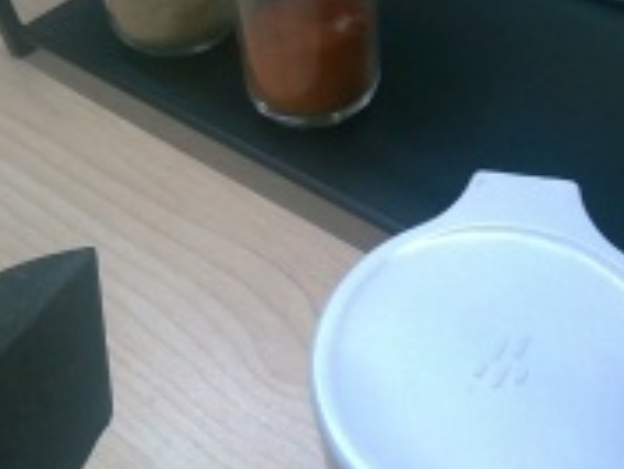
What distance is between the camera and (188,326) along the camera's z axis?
30.9 cm

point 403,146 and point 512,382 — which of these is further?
point 403,146

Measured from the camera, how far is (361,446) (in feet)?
0.393

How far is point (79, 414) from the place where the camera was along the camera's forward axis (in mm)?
90

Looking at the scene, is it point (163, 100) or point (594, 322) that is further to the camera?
point (163, 100)

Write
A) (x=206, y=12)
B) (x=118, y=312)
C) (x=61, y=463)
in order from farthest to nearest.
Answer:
(x=206, y=12) → (x=118, y=312) → (x=61, y=463)

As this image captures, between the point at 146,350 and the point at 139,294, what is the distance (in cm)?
3.0

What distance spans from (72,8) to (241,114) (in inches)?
6.27

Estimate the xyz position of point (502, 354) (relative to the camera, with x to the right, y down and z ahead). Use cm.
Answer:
(3.2, 2.0, 12.7)

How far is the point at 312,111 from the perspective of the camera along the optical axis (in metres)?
0.342

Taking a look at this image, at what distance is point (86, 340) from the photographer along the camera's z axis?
0.091 metres

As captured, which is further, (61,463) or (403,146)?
(403,146)

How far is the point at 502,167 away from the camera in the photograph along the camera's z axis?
32.9cm

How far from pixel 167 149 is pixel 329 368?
27.3cm

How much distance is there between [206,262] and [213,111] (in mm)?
87

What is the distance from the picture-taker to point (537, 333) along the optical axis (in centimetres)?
12.9

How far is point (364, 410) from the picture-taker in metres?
0.124

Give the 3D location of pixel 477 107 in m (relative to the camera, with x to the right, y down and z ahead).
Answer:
(0.079, -0.060, 0.358)

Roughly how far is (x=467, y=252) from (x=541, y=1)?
0.308m

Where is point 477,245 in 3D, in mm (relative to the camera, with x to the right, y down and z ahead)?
(32, 2, 147)

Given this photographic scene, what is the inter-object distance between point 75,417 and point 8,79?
0.400 metres

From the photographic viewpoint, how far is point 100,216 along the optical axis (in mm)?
359

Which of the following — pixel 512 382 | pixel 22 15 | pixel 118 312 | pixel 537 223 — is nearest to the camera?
pixel 512 382
